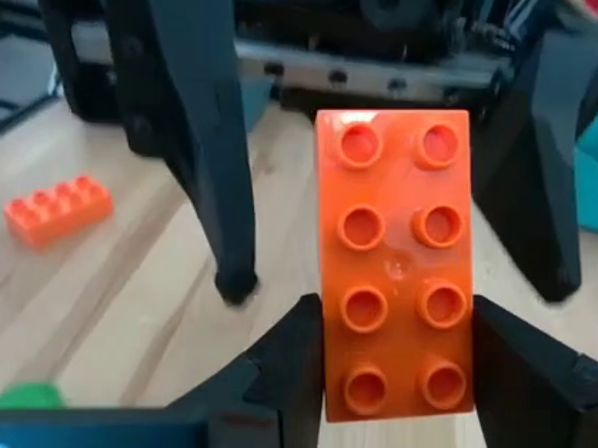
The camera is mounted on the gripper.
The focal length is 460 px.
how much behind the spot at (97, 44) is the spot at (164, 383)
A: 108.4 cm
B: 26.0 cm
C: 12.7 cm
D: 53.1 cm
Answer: C
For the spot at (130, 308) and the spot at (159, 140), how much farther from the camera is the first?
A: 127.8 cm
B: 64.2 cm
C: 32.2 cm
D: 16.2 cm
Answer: D
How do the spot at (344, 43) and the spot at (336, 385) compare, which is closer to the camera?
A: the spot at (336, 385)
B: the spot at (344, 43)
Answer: A
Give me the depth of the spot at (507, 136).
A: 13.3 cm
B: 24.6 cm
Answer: A
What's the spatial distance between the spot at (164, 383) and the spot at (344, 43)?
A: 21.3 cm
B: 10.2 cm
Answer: A
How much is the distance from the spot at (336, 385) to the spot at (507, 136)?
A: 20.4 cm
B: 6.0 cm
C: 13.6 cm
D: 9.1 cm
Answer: D
